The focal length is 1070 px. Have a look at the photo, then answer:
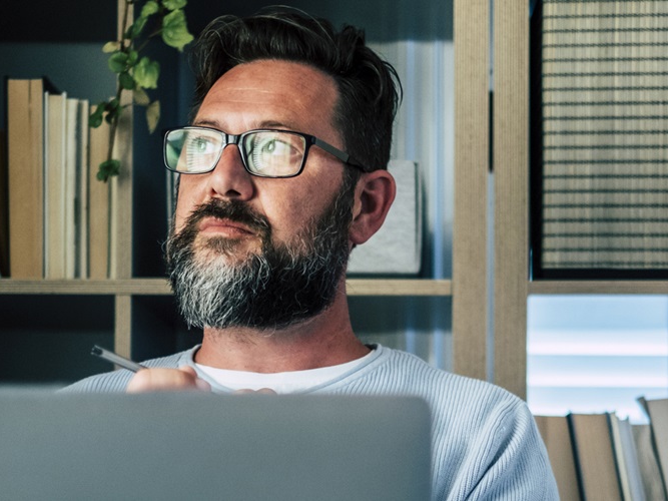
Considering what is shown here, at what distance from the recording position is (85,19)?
1.86 metres

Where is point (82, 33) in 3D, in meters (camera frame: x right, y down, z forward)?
(-0.45, -0.39, 1.92)

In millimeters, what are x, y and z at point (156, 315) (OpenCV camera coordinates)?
(-292, 106, 1761)

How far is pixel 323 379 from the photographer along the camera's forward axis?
55.1 inches

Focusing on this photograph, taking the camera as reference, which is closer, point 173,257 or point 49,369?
point 173,257

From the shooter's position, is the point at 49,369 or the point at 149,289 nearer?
the point at 149,289

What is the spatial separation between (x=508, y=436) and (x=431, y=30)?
2.52ft

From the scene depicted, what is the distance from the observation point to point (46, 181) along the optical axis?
161 cm

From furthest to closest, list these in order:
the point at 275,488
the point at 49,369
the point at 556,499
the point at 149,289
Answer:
1. the point at 49,369
2. the point at 149,289
3. the point at 556,499
4. the point at 275,488

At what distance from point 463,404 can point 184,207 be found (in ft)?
1.44

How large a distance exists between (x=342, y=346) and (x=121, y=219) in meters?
0.40

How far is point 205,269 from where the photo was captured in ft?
4.48

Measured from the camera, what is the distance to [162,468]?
0.58 meters

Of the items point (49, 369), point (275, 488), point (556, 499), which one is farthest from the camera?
point (49, 369)

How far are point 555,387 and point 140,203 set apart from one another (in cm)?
87

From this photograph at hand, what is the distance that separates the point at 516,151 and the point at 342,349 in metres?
0.39

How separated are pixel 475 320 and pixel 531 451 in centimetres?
27

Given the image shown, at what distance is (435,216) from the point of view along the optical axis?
69.1 inches

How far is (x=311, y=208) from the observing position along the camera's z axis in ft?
4.57

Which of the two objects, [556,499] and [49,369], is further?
[49,369]

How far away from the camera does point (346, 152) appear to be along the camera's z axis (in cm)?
143

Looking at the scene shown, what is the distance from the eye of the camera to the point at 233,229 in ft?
4.45

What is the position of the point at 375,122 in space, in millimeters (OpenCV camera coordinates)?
(59, -183, 1525)
